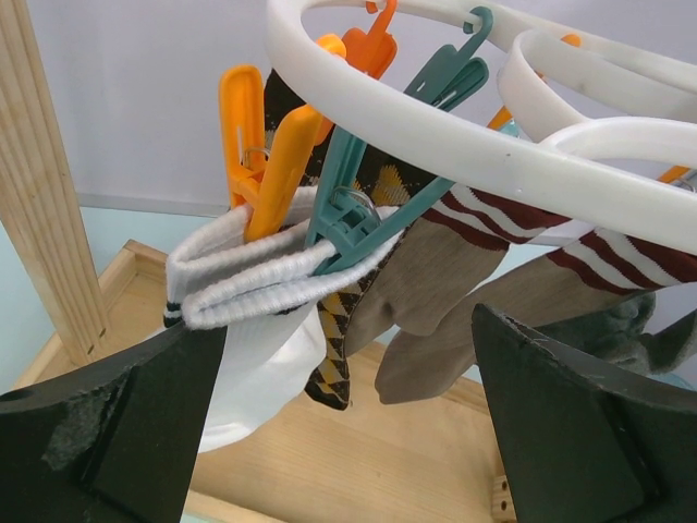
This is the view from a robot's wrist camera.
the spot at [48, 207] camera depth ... 27.1 centimeters
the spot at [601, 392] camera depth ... 7.4 centimeters
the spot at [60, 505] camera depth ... 7.0 centimeters
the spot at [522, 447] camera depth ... 10.7 centimeters
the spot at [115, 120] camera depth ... 49.8 centimeters
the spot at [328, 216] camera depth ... 12.8 centimeters
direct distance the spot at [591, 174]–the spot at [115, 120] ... 54.8 centimeters
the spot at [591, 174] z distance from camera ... 8.7 centimeters
